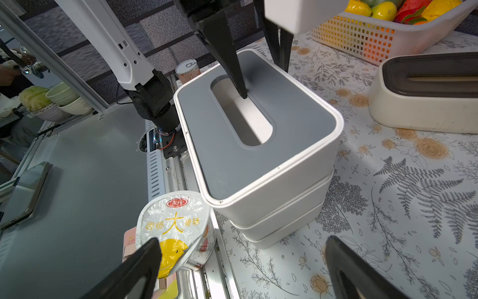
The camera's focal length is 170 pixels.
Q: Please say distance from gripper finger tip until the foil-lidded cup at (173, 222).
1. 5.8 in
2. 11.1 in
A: 1
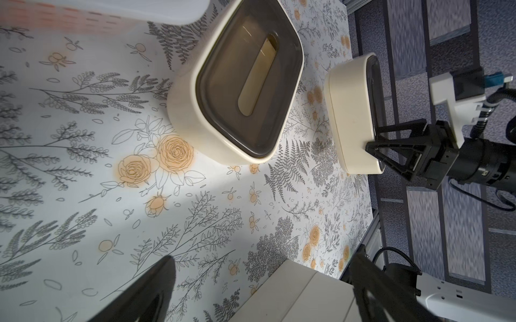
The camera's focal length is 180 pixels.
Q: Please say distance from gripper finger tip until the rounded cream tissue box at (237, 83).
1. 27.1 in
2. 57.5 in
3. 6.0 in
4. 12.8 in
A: 3
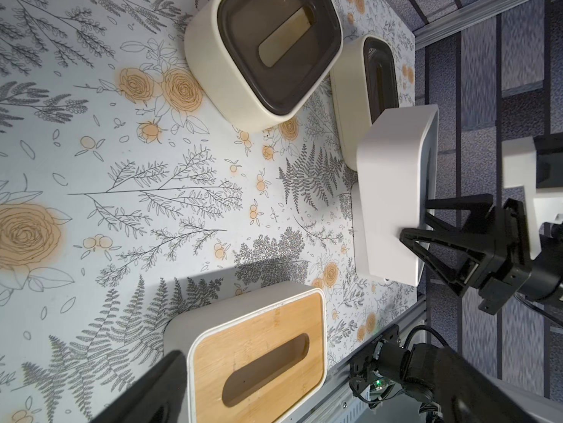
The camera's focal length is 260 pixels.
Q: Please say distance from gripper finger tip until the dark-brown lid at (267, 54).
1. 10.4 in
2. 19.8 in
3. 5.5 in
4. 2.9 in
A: 1
